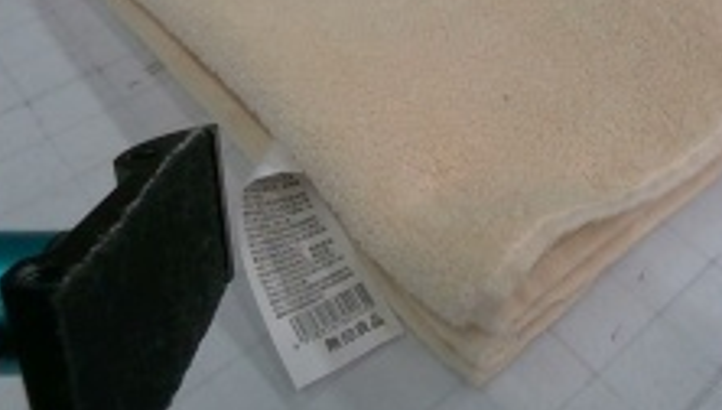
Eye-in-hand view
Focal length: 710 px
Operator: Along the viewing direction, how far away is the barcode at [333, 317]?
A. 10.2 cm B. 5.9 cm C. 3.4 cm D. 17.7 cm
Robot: D. 17.7 cm
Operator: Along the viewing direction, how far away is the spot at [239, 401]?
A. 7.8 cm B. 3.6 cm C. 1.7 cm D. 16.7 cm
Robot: D. 16.7 cm
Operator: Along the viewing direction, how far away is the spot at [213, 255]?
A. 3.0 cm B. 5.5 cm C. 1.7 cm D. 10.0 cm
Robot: D. 10.0 cm
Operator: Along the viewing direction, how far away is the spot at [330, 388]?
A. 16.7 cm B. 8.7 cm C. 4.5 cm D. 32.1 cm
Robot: A. 16.7 cm
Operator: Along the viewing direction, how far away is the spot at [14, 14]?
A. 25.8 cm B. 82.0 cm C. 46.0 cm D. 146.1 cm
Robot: A. 25.8 cm
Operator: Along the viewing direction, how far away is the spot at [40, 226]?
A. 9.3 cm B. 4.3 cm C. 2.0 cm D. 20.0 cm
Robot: D. 20.0 cm
